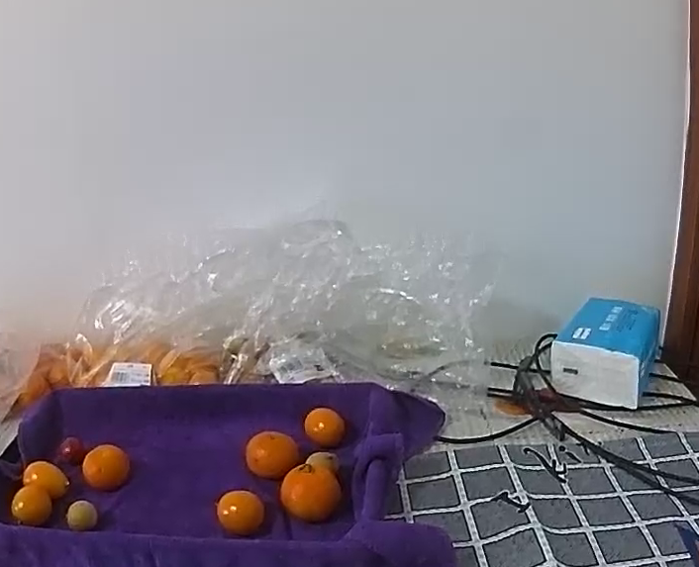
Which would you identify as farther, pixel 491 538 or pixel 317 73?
pixel 317 73

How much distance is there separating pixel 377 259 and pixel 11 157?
1.465 ft

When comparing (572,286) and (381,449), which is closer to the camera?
(381,449)

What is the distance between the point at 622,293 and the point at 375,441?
1.381 ft

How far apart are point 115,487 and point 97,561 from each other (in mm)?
100

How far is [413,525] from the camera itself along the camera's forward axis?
352mm

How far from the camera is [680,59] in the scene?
603mm

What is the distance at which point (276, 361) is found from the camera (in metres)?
0.576

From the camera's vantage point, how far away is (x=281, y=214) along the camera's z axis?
66.3 centimetres

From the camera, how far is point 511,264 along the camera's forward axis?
68.0cm

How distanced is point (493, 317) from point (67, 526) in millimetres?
506

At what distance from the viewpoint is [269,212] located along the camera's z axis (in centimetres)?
66.1

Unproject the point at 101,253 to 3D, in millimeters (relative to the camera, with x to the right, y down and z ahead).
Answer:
(-287, -44, 670)

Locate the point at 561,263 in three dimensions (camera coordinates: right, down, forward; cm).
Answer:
(24.4, -2.9, 68.0)

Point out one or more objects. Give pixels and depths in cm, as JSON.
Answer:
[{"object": "tissue pack", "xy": [601, 353], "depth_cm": 52.9}, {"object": "purple towel", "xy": [201, 561], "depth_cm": 35.0}]

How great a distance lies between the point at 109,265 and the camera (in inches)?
26.57

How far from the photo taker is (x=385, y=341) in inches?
24.31

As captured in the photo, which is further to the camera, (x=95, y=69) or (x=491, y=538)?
(x=95, y=69)
